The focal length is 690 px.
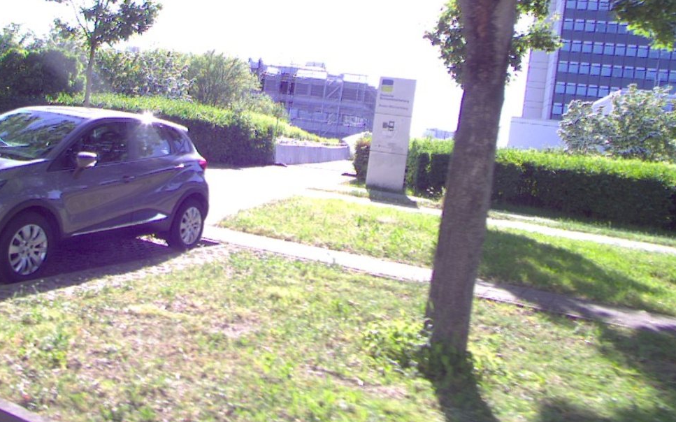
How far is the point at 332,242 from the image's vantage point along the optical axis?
950 cm

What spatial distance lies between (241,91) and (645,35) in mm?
43151

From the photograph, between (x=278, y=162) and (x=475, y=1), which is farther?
(x=278, y=162)

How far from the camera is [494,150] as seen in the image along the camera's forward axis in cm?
512

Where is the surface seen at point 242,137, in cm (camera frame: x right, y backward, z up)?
(-316, -2245, 230)

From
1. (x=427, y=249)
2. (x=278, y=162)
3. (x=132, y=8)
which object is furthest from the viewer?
(x=278, y=162)

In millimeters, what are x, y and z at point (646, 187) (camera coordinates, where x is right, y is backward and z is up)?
(8065, -19904, 667)

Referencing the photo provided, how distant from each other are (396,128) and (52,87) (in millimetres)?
12354

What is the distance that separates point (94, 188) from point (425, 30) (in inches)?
417

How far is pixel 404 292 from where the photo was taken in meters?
7.20

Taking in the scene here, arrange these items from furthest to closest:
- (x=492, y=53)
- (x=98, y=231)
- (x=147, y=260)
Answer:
(x=147, y=260), (x=98, y=231), (x=492, y=53)

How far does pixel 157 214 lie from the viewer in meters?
7.54

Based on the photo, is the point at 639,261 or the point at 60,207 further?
the point at 639,261

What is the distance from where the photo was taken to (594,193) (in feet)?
65.8

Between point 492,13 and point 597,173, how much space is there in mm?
16180

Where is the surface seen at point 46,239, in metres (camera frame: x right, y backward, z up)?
(-2.65, -6.01, -0.27)

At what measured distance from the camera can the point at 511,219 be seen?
16684 mm

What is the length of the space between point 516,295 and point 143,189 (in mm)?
4111

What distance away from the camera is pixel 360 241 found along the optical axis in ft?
32.8

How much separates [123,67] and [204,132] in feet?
69.8

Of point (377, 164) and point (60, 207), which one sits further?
point (377, 164)

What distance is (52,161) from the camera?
607 cm

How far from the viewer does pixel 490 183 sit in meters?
5.17
